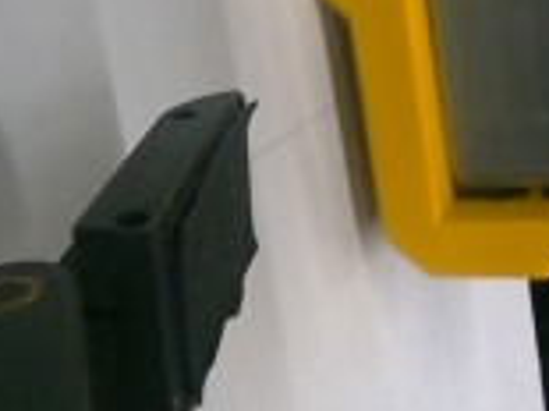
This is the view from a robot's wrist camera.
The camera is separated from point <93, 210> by 0.074 metres.
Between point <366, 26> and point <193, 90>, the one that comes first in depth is point <193, 90>.
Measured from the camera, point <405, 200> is 0.194 metres away.
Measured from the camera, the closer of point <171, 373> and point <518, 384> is point <171, 373>.
